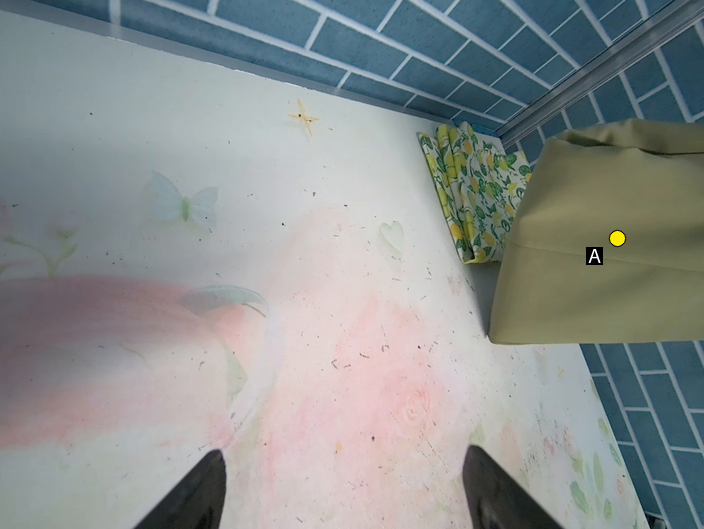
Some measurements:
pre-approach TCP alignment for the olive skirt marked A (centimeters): 24.5 to the right / 0.5 up
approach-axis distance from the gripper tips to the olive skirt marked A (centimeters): 18.7
